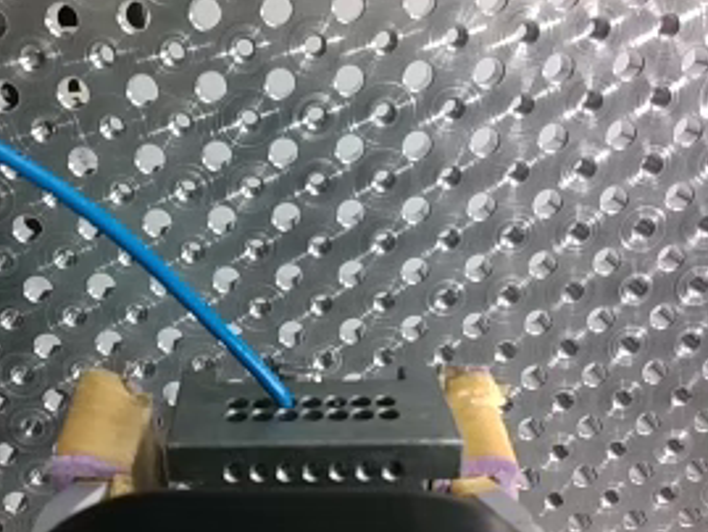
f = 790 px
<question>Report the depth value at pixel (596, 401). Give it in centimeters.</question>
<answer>Roughly 29.2 centimeters</answer>
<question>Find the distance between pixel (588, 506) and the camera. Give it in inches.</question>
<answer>Roughly 12.1 inches</answer>
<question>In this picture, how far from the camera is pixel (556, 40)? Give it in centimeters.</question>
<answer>Roughly 24.7 centimeters</answer>
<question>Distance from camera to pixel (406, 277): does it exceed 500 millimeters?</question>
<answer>No</answer>
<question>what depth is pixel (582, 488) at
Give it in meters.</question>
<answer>Roughly 0.305 meters</answer>
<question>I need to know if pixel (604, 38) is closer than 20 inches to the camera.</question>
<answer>Yes</answer>
